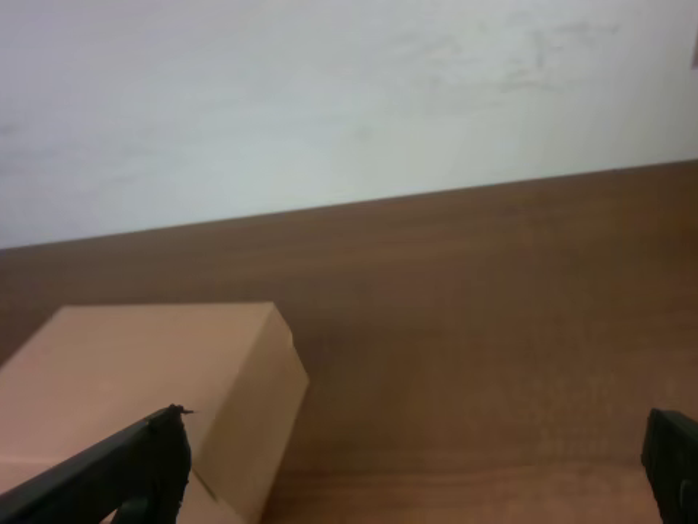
Moving straight along its axis, the tool tip reaches the level of the box at x=119, y=361 after 0.20m.
The left/right displacement of the box at x=119, y=361 relative to the tool tip is 0.22m to the left.
